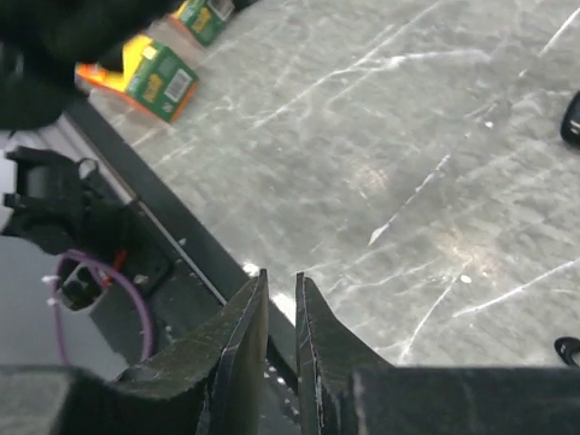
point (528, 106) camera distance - 41.4 cm
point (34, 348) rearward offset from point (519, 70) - 14.3 cm
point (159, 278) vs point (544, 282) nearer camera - Point (544, 282)
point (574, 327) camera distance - 34.6 cm
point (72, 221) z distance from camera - 47.1 cm
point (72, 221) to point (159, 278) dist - 10.7 cm
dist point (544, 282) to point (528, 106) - 15.7 cm
